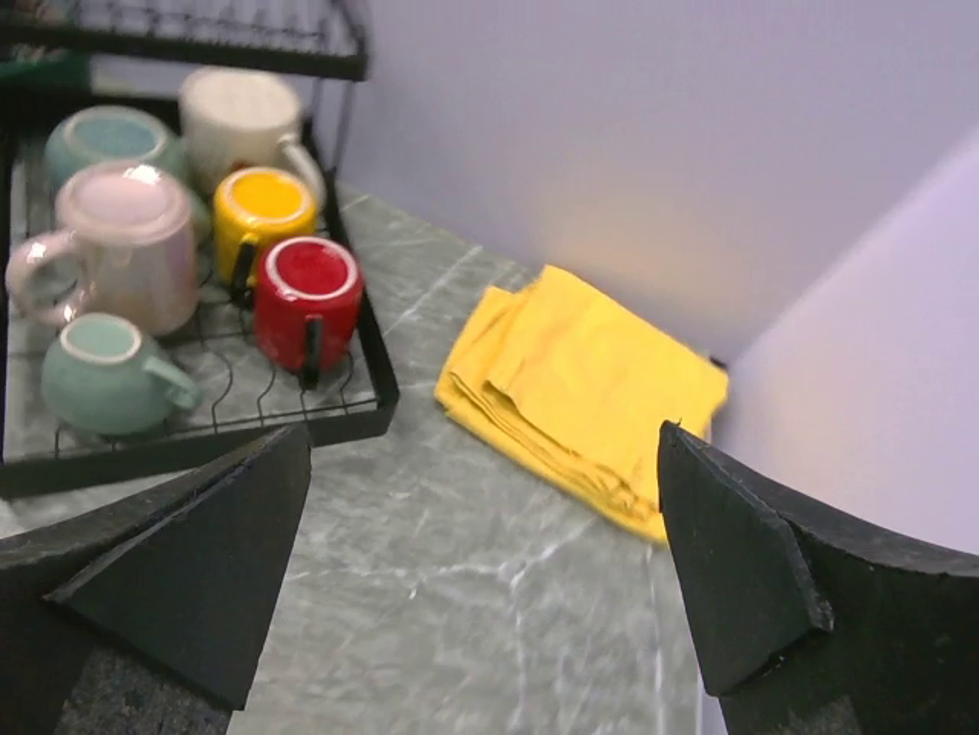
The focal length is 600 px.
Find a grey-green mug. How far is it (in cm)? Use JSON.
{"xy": [110, 383], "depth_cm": 42.0}
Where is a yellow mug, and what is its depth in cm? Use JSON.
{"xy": [263, 205], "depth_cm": 51.5}
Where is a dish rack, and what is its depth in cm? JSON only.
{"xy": [253, 397], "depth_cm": 52.9}
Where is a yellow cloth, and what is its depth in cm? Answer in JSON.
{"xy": [556, 375], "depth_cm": 62.1}
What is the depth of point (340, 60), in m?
0.438
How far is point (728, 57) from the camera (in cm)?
53.3
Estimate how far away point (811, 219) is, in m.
0.619
